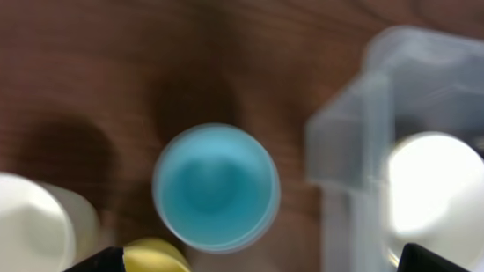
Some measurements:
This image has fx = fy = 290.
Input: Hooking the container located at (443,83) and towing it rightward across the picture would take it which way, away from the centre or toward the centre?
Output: away from the centre
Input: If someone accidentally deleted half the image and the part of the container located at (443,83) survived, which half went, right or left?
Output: left
